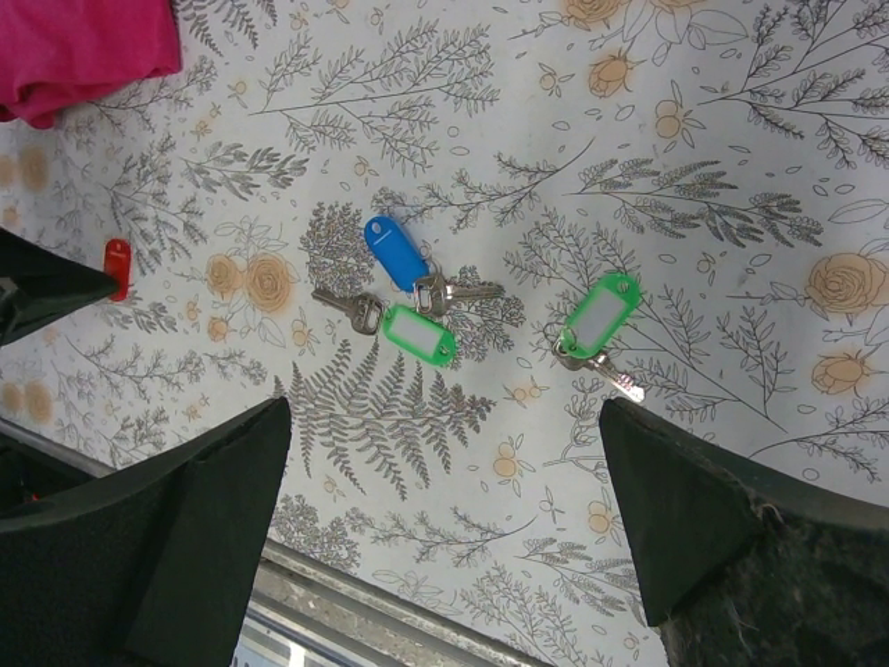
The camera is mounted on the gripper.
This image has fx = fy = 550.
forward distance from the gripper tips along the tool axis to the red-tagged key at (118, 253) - 0.232 m
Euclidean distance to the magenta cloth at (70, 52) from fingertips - 0.406 m
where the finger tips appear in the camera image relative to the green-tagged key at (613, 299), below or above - below
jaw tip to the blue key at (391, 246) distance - 0.173 m
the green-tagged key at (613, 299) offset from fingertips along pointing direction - 0.108 m
